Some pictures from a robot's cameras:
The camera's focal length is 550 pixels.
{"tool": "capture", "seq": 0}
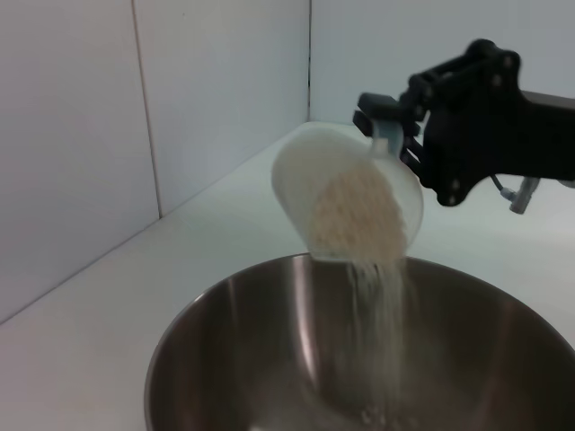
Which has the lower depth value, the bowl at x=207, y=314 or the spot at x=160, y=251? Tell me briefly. Looks like the bowl at x=207, y=314.
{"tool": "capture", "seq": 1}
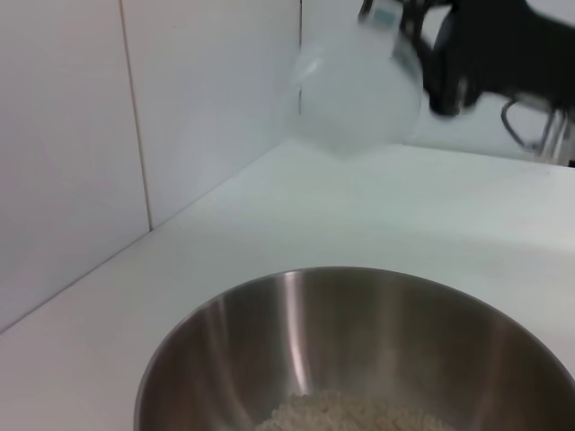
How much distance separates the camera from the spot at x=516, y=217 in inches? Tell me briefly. I'd say 25.0 inches.
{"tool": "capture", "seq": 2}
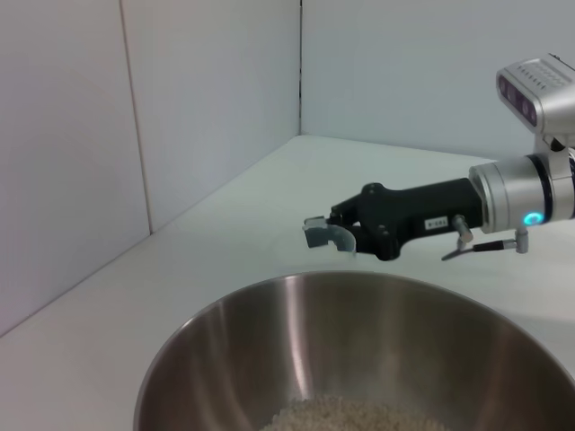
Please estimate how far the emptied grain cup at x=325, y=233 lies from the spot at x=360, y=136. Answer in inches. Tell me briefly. That's roughly 18.0 inches.
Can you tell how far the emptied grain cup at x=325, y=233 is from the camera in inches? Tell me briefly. The emptied grain cup at x=325, y=233 sits about 18.2 inches away.
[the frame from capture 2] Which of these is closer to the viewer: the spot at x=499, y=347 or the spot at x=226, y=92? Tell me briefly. It's the spot at x=499, y=347.
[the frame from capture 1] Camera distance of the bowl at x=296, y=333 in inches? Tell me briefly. I'd say 15.1 inches.
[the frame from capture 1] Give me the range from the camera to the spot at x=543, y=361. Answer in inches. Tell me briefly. The depth is 12.3 inches.
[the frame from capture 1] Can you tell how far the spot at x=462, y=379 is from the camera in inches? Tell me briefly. The depth is 14.0 inches.
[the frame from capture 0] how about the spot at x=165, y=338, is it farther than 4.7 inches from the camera yes
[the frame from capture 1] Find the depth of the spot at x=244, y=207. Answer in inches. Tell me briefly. Somewhere near 26.0 inches.
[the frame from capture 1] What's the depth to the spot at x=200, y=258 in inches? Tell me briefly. Its depth is about 22.0 inches.
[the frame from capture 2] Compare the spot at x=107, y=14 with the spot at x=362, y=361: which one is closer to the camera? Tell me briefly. The spot at x=362, y=361, I think.
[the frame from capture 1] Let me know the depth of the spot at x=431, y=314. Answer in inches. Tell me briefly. Estimated at 14.7 inches.
